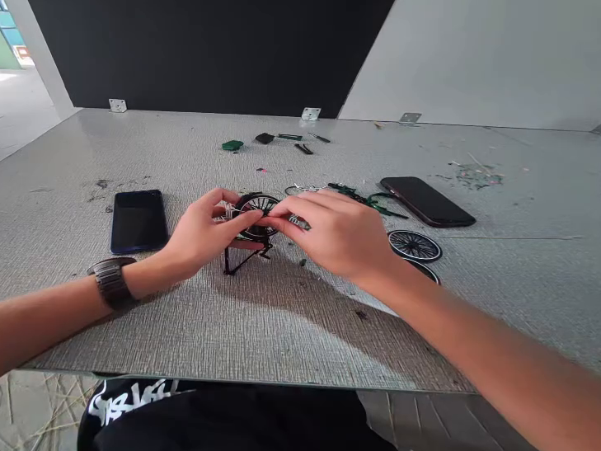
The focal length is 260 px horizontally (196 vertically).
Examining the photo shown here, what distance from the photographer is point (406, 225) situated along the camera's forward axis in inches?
18.05

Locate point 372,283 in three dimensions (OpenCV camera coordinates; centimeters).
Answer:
(5.8, 6.7, 26.3)

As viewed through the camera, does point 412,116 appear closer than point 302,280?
No

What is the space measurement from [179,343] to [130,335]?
4.9 centimetres

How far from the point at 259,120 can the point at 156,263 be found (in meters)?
0.694

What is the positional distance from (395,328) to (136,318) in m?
0.261

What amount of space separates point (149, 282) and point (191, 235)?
0.068 metres

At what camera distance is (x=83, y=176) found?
36.1cm

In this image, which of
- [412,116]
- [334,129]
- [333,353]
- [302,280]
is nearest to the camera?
[333,353]

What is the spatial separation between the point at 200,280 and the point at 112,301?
0.334 ft

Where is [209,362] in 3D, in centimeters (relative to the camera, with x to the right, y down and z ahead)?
(-7.8, 16.2, 22.0)

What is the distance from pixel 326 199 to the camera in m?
0.263

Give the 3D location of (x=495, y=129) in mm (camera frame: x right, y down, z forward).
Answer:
(536, -377, 972)

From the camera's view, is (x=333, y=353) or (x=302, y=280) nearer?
(x=333, y=353)

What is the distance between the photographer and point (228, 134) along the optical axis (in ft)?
1.980

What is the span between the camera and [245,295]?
0.282 meters

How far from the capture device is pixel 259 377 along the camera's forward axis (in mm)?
226

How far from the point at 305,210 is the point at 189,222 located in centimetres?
11.1

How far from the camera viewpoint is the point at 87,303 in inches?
6.86

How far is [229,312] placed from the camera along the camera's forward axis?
261 mm

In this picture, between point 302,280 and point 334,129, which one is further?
point 334,129

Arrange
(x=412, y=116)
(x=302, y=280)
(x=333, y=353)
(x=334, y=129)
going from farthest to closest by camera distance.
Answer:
1. (x=412, y=116)
2. (x=334, y=129)
3. (x=302, y=280)
4. (x=333, y=353)

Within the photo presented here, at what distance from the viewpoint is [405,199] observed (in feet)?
1.660
